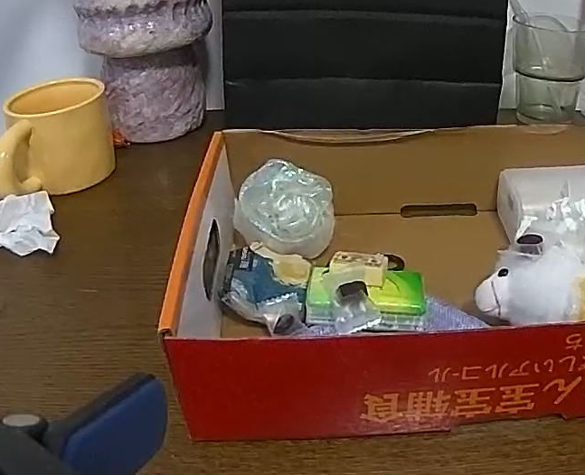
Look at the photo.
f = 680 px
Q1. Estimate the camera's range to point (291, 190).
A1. 43.5cm.

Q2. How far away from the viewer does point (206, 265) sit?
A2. 38.4cm.

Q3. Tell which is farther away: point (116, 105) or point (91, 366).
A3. Point (116, 105).

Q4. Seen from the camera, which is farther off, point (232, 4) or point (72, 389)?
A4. Point (232, 4).

